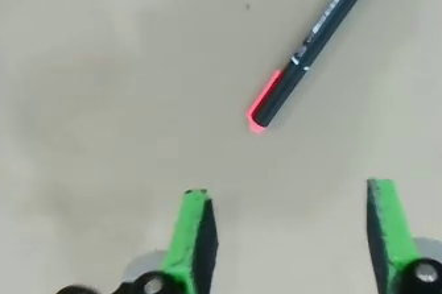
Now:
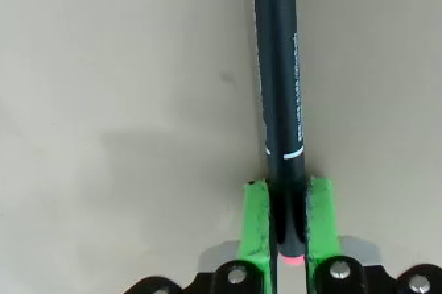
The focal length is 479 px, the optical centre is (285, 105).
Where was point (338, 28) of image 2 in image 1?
out of view
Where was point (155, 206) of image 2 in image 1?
[179, 81]
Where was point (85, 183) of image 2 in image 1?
[136, 61]
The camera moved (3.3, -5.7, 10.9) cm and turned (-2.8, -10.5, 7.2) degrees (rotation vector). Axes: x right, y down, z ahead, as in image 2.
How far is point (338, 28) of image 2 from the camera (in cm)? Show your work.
Match in image 1: out of view, so can't triangulate
Depth by eye: about 12.5 cm
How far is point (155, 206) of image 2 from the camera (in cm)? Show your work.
Match in image 1: (179, 81)
Lens distortion: too large to triangulate
Depth by eye: about 15.9 cm
